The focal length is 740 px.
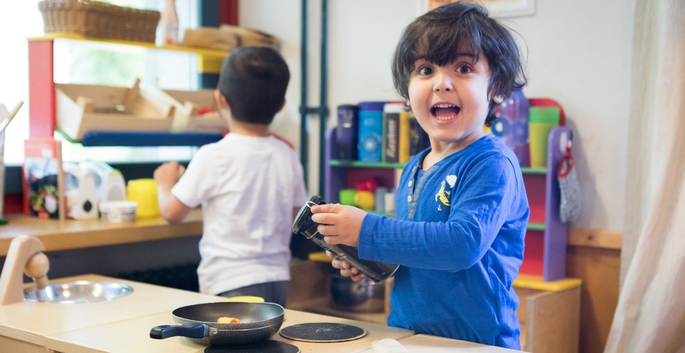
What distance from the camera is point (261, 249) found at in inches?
86.3

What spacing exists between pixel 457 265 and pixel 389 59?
1944mm

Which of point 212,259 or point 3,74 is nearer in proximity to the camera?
point 212,259

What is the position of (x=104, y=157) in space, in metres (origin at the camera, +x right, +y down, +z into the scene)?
(-0.99, -0.08, 3.08)

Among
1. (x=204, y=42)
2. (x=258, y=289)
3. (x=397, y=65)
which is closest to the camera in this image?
(x=397, y=65)

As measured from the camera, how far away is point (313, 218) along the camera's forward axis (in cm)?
131

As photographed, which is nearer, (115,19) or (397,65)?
(397,65)

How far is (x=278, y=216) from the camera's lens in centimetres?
225

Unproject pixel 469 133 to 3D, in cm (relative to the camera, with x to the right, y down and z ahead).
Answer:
(25, -9, 147)

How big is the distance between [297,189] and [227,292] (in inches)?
16.1

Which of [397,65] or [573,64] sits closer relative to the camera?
[397,65]

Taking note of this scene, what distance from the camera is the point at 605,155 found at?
2.60 metres

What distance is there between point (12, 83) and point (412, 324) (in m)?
2.01

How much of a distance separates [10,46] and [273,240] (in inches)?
53.3

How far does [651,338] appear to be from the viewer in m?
2.27

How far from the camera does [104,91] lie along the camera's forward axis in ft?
9.40

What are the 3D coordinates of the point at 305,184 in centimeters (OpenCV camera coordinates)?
(-17, 4, 349)

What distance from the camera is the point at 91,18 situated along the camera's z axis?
2.68 m

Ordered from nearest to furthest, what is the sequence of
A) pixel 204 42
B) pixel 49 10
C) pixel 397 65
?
pixel 397 65 → pixel 49 10 → pixel 204 42

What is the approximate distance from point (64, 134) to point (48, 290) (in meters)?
0.93

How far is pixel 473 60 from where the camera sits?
4.70ft

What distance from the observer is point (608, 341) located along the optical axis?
95.9 inches

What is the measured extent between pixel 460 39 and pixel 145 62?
2190mm
